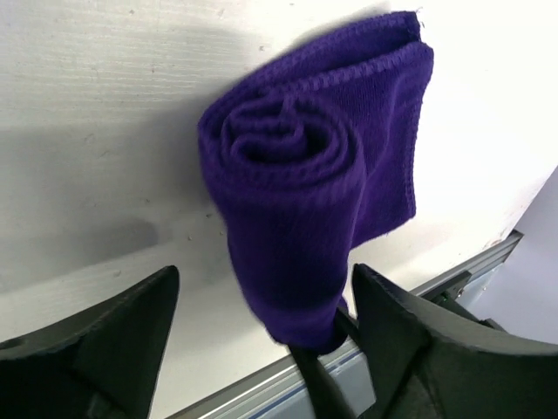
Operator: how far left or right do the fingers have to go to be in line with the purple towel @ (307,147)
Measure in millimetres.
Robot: right 17
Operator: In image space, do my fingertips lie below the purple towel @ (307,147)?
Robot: yes
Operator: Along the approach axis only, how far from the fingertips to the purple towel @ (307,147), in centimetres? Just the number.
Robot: 2.0
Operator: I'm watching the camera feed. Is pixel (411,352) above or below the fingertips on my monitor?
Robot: below
